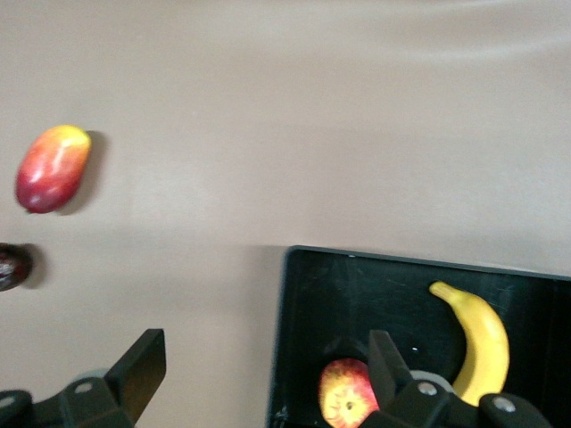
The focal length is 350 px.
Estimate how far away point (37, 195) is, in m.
0.411
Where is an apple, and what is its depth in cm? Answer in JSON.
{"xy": [347, 392], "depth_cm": 35.6}
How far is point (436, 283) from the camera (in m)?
0.400
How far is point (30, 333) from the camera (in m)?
0.468
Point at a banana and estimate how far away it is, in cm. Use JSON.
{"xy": [477, 342], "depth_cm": 37.2}
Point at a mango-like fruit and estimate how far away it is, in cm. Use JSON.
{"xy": [53, 168], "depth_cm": 41.0}
